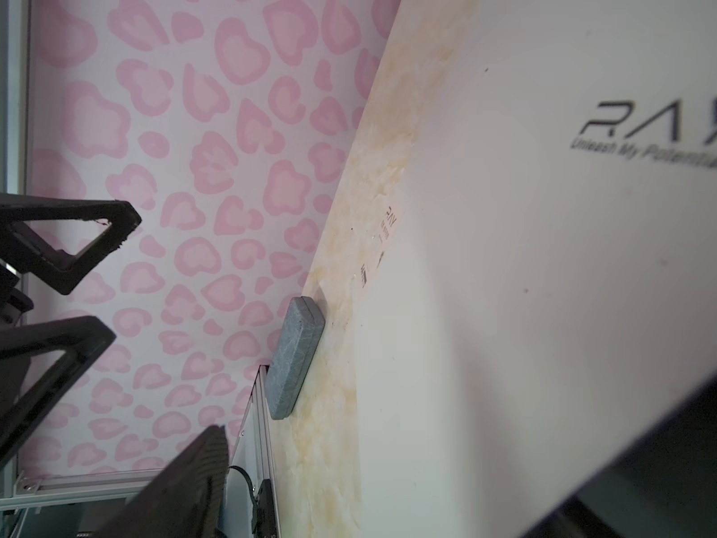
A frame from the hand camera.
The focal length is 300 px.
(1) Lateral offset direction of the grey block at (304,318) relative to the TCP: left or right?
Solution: Left.
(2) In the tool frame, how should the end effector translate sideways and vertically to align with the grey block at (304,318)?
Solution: 5.5 cm left, then 13.7 cm down.
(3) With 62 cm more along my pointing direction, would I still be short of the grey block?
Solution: No.
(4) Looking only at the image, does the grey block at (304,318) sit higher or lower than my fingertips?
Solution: Higher.
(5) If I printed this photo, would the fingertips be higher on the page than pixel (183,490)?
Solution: Yes.
